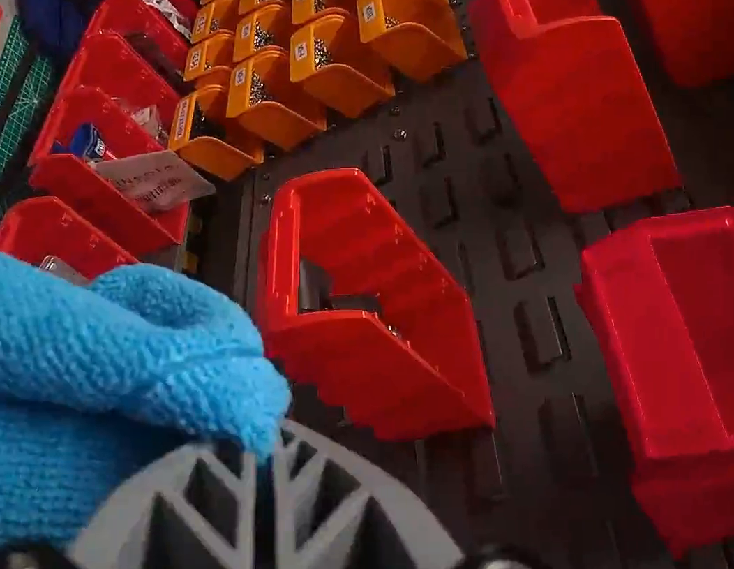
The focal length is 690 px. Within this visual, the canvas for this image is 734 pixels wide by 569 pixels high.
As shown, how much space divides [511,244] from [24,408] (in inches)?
16.42

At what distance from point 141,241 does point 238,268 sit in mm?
103

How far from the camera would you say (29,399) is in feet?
0.354

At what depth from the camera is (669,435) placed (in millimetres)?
239

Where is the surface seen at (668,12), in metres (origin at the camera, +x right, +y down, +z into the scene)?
(0.195, -0.172, 0.430)

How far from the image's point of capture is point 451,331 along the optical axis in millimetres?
465

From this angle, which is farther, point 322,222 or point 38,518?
point 322,222

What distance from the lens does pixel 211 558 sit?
0.079 metres

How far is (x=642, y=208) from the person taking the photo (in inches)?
17.94

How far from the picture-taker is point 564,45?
0.355 m

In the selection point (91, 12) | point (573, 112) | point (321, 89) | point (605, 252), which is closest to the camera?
point (605, 252)

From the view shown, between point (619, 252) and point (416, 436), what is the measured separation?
0.632 feet

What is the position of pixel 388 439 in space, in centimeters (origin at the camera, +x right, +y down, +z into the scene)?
(1.5, 9.8, 43.7)

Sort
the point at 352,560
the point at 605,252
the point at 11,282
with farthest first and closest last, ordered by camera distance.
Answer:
the point at 605,252 > the point at 11,282 > the point at 352,560

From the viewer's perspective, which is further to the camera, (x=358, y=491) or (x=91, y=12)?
(x=91, y=12)

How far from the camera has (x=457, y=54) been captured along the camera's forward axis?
0.612 metres

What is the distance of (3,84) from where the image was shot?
2.314ft

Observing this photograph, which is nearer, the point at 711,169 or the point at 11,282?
the point at 11,282

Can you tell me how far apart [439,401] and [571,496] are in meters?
0.086

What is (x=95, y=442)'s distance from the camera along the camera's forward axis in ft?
0.359

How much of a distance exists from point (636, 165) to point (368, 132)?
11.19 inches

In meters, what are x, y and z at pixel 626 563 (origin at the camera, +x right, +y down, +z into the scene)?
(0.131, 0.140, 0.347)

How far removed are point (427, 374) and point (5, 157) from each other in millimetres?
555
